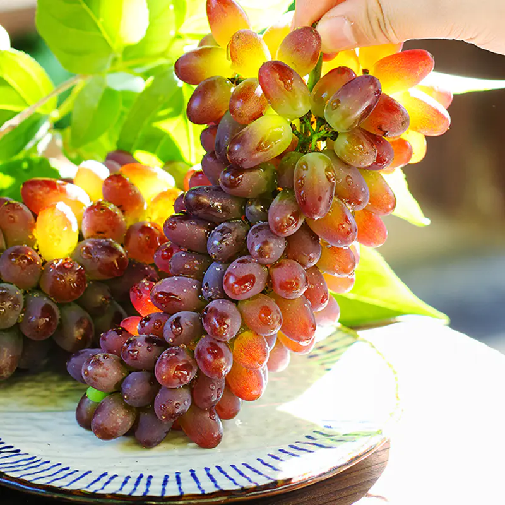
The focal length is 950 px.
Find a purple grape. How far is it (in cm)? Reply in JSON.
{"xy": [221, 319], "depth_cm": 32.8}
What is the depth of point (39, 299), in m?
0.378
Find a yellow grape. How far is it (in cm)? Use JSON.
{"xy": [56, 231], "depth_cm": 38.2}
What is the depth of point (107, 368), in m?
0.338
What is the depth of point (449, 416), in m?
0.395
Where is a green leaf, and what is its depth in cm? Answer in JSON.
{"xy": [380, 295], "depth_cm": 47.6}
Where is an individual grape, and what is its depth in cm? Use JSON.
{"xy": [53, 195], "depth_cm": 39.7}
